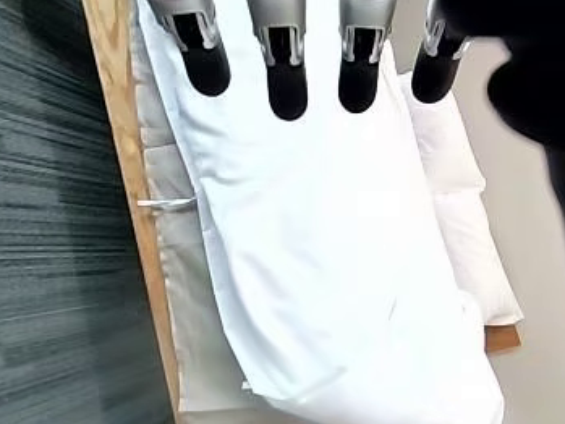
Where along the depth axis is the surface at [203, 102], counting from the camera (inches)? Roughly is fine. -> 23 inches, roughly.
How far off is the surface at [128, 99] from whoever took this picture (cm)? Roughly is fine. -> Somewhere near 66 centimeters.
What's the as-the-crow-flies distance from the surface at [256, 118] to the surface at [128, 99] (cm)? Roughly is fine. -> They're about 19 centimeters apart.
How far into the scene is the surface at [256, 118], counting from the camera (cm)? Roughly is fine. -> Around 59 centimeters.
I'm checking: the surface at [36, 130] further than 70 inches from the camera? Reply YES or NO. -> NO
